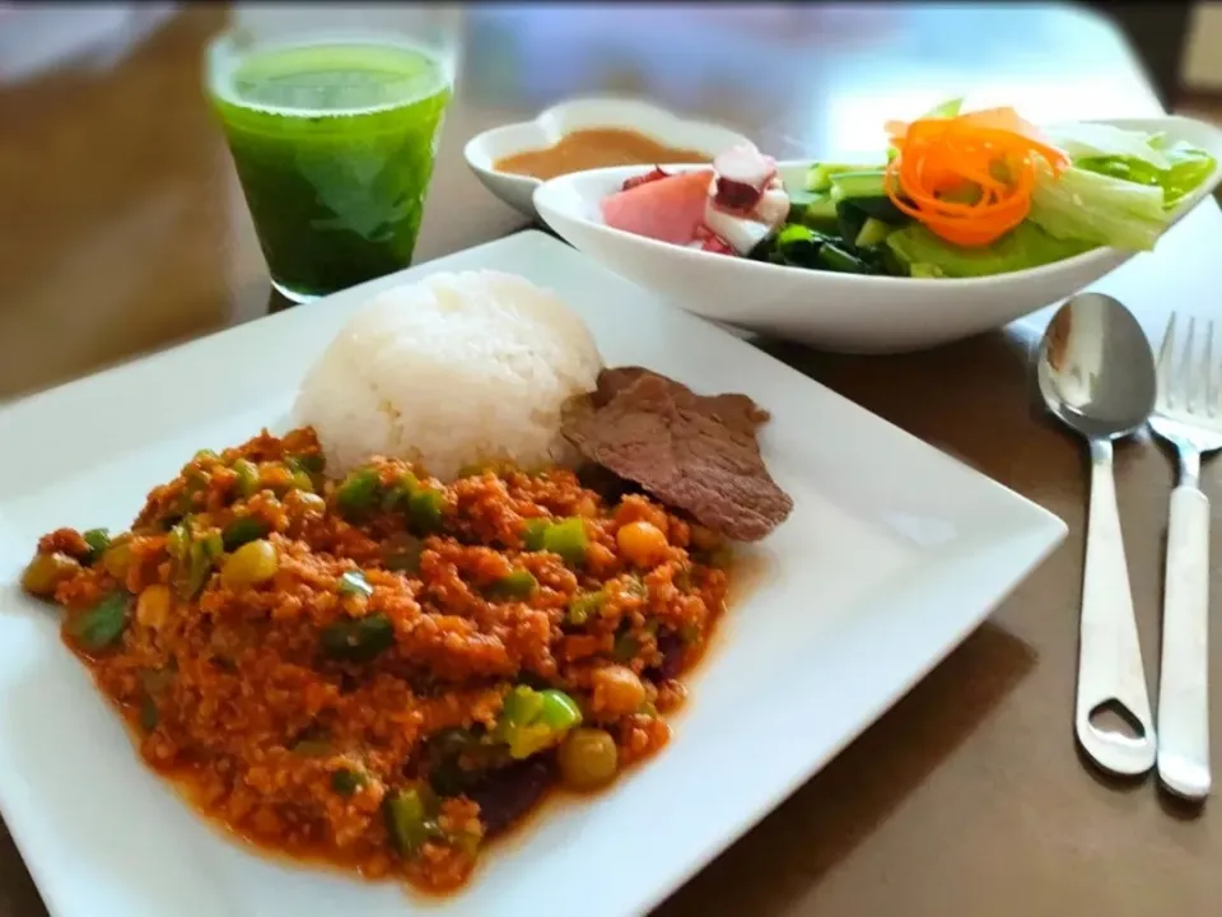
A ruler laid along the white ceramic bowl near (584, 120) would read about 11 centimetres.
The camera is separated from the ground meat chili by 45 centimetres.
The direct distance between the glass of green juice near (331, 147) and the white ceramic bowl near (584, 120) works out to 16 centimetres.
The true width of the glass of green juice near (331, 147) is 9 centimetres.
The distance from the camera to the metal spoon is 56 centimetres.
